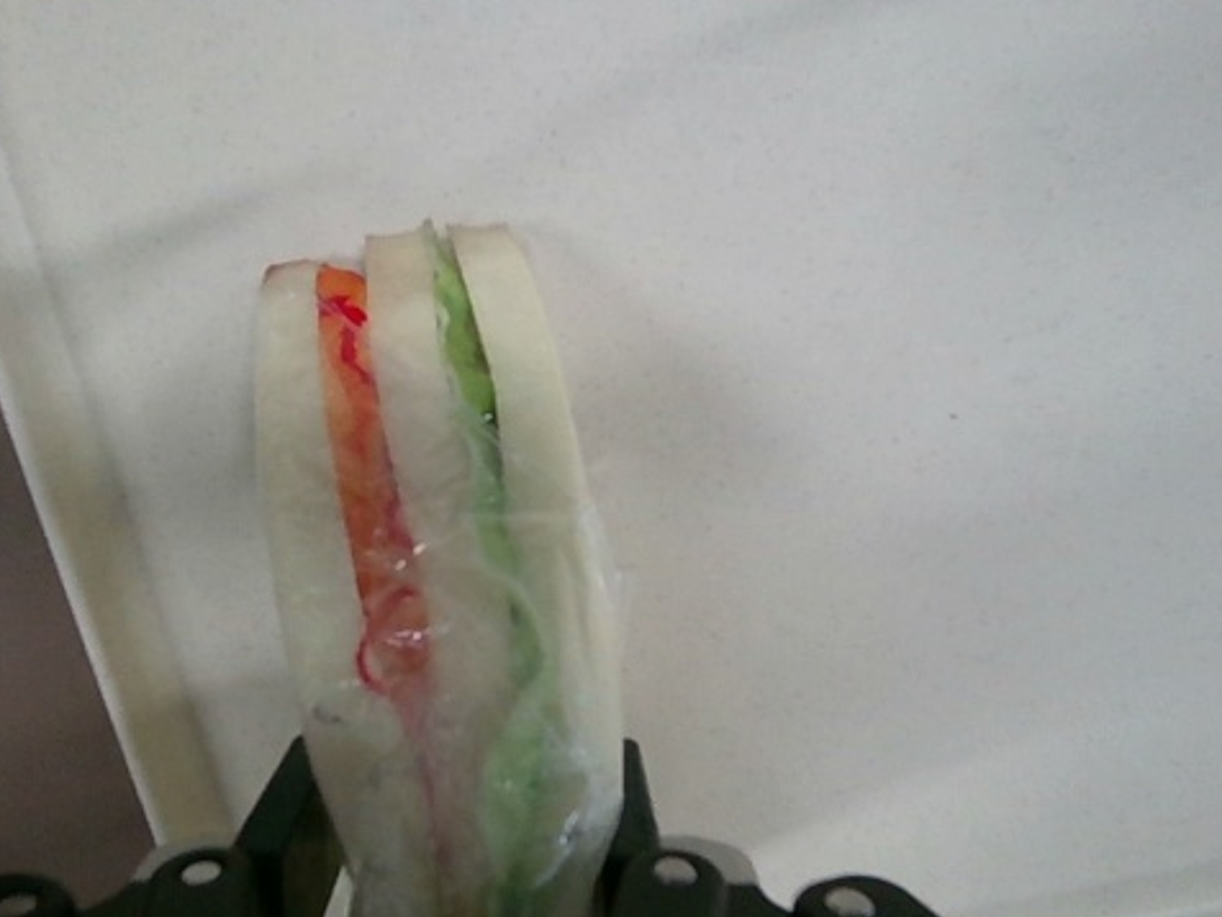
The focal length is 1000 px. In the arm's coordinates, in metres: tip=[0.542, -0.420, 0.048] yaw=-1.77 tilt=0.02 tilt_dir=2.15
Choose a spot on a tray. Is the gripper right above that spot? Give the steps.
Tray: pixel (948, 224)
Where the gripper would land: (469, 787)
Gap right in the image ≈ 0.088 m
Gap up in the image ≈ 0.091 m
Image right, in the arm's axes = (cos(yaw), sin(yaw)) = (cos(-1.77), sin(-1.77)) = (-0.198, -0.980)
Image up, in the arm's axes = (-sin(yaw), cos(yaw)) = (0.980, -0.198)
Move = gap right × image right + gap up × image up = 0.088 × (-0.198, -0.980) + 0.091 × (0.980, -0.198) = (0.072, -0.104) m
Target = tip + move = (0.542, -0.420) + (0.072, -0.104) = (0.614, -0.524) m
Length of the move = √(0.072² + (-0.104)²) = 0.126 m
Lined up (within 0.02 m)? 0.126 ≥ 0.02, so no
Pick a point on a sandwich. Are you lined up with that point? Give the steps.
Sandwich: pixel (430, 610)
Where the gripper would land: (469, 787)
Gap right in the image ≈ -0.003 m
Gap up in the image ≈ 0.038 m
Image right, in the arm's axes = (cos(yaw), sin(yaw)) = (cos(-1.77), sin(-1.77)) = (-0.198, -0.980)
Image up, in the arm's axes = (-sin(yaw), cos(yaw)) = (0.980, -0.198)
Move = gap right × image right + gap up × image up = -0.003 × (-0.198, -0.980) + 0.038 × (0.980, -0.198) = (0.038, -0.005) m
Target = tip + move = (0.542, -0.420) + (0.038, -0.005) = (0.580, -0.425) m
Length of the move = √(0.038² + (-0.005)²) = 0.038 m
Lined up (within 0.02 m)? 0.038 ≥ 0.02, so no
